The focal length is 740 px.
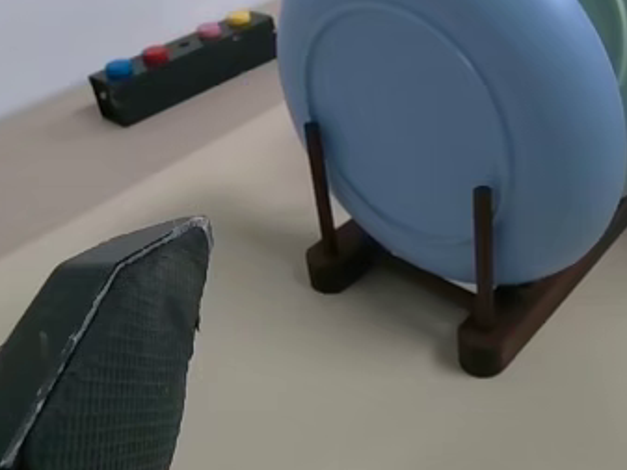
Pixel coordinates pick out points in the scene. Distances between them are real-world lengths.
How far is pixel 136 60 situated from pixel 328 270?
1.087 feet

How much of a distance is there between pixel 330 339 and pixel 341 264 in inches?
1.60

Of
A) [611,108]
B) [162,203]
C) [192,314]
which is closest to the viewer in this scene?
[192,314]

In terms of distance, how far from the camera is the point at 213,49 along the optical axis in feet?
2.142

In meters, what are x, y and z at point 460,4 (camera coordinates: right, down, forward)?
(0.054, -0.085, 0.260)

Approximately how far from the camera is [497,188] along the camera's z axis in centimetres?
29.4

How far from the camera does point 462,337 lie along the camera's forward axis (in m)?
0.334

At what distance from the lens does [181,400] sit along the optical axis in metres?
0.095

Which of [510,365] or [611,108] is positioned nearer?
[611,108]

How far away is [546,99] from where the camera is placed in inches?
10.23

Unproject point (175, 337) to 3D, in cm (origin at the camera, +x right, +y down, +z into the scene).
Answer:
(-1.6, 1.2, 9.2)

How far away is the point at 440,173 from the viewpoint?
311 millimetres

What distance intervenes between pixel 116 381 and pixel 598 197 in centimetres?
24.7

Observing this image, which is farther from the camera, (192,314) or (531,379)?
(531,379)

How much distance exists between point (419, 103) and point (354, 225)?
123mm

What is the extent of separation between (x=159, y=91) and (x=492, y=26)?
0.427 m

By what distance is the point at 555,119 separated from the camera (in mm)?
263

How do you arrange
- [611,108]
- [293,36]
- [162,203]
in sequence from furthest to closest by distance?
[162,203] > [293,36] > [611,108]

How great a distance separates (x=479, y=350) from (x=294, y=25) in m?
0.169

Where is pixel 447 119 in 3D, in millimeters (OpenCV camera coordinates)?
(54, -47, 291)

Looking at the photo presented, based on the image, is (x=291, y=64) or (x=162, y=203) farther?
(x=162, y=203)

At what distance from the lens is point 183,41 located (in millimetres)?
654

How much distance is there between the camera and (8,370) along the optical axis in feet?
0.221
